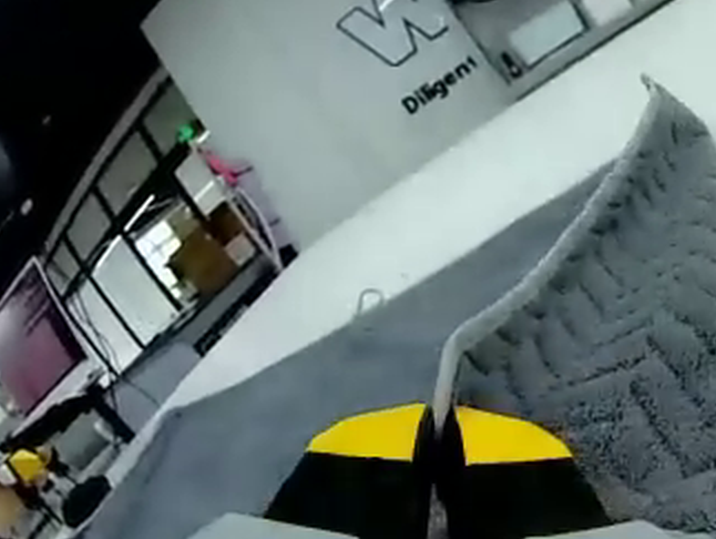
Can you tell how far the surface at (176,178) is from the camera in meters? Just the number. 3.83
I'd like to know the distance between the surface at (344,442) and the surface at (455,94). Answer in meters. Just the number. 2.71
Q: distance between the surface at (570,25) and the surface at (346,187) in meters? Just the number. 1.60
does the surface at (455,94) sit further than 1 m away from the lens yes
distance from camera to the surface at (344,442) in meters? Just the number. 0.10
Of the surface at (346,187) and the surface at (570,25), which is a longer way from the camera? surface at (346,187)
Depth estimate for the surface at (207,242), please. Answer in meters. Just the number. 3.32
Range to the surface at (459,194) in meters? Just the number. 0.61
